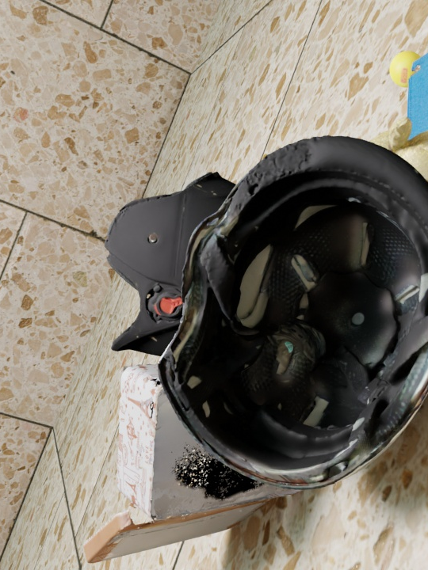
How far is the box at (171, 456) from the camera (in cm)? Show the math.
Edges: (84, 554), (292, 490)
Actual size ≈ 21.9 cm
Size in the image = √((292 - 84)² + (554 - 490)²) = 218 px
Focal length ≈ 730 px
Distance from the camera = focal length · actual size / size in the image = 730 · 21.9 / 218 = 73.3 cm
